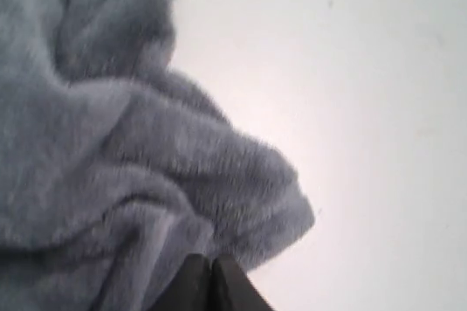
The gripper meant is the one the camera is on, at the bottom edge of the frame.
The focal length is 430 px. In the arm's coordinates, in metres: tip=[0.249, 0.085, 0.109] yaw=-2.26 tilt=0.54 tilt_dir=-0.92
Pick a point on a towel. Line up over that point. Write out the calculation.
Towel: pixel (84, 166)
Where the gripper would land: (174, 286)
Gap right in the picture ≈ -0.043 m
Gap up in the picture ≈ 0.051 m
Picture right, in the arm's axes = (cos(yaw), sin(yaw)) = (cos(-2.26), sin(-2.26)) = (-0.636, -0.772)
Picture up, in the arm's axes = (-sin(yaw), cos(yaw)) = (0.772, -0.636)
Move = gap right × picture right + gap up × picture up = -0.043 × (-0.636, -0.772) + 0.051 × (0.772, -0.636) = (0.067, 0.001) m
New position = tip + move = (0.249, 0.085) + (0.067, 0.001) = (0.316, 0.086) m
Length of the move = √(0.067² + 0.001²) = 0.067 m
Lined up to begin with (within 0.02 m)? 0.067 ≥ 0.02, so no
